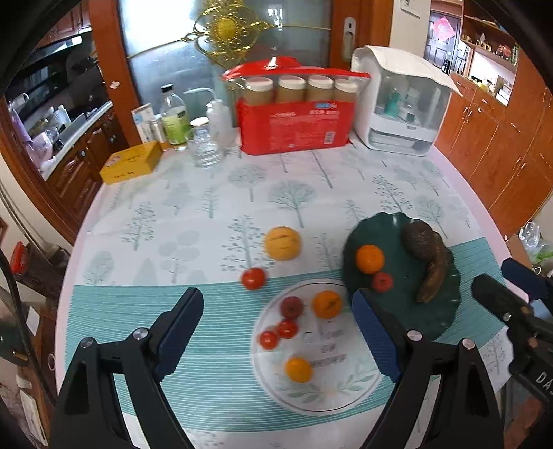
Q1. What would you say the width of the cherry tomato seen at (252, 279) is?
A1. ~0.036 metres

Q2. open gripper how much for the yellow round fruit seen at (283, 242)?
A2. ~0.054 metres

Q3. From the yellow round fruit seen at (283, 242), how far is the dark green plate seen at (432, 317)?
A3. ~0.272 metres

